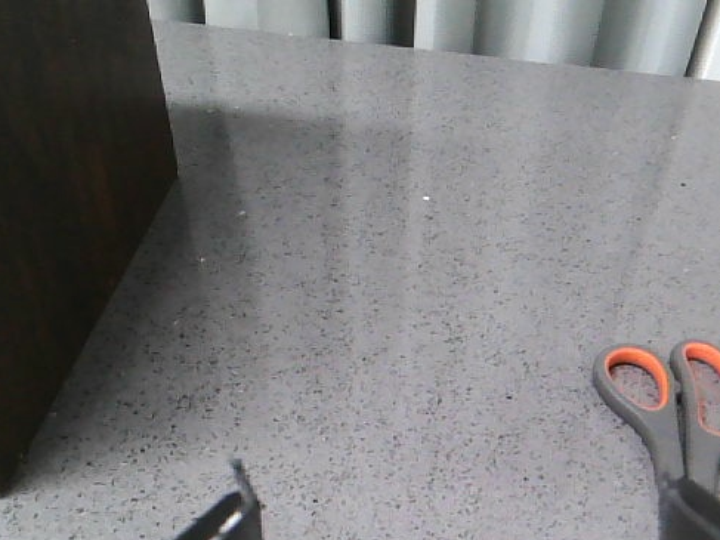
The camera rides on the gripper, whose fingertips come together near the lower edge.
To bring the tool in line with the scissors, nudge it right.
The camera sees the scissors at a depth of 34 centimeters.
